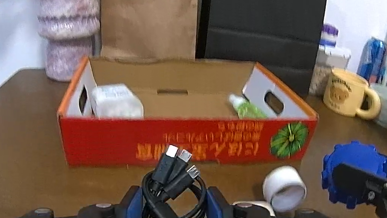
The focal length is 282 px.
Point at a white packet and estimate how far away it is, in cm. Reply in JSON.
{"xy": [116, 102], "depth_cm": 39.8}
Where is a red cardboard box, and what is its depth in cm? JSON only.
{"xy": [188, 136], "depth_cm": 32.6}
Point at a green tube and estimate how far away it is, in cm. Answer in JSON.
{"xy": [246, 108], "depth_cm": 45.8}
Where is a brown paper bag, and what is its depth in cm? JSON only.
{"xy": [150, 7], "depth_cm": 54.5}
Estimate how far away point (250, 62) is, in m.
0.56
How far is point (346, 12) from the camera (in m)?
0.62
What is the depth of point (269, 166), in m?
0.36
